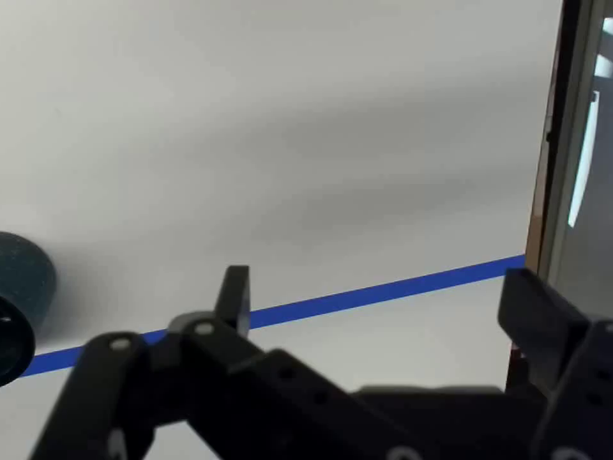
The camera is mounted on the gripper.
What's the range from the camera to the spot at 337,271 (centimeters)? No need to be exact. 51 cm
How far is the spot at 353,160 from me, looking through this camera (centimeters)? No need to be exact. 46 cm
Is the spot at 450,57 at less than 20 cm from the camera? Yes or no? no
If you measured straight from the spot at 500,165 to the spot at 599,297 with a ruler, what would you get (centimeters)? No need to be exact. 113 cm
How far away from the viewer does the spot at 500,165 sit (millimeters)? 499 mm
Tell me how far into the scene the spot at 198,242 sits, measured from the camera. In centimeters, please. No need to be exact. 46 cm
